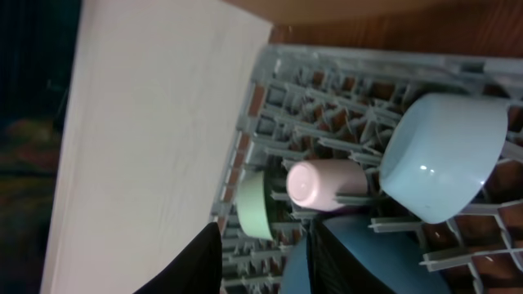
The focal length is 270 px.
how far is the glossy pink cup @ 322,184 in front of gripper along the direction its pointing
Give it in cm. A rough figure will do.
Estimated 19 cm.
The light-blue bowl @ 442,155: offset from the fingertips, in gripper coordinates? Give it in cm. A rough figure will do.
It's 14 cm right, 2 cm down and 12 cm forward in the gripper's frame.
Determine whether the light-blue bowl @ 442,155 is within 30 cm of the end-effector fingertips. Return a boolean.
true
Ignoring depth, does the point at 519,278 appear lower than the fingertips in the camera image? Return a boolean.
True.
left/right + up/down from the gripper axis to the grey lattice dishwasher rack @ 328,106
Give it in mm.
Move 110 mm right and 50 mm down.
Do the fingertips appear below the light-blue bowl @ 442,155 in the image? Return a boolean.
True.
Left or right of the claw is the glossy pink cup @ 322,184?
My answer: right.
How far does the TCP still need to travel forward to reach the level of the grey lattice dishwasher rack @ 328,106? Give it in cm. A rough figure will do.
35 cm or so.
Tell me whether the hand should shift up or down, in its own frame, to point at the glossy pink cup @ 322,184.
Move the gripper down.
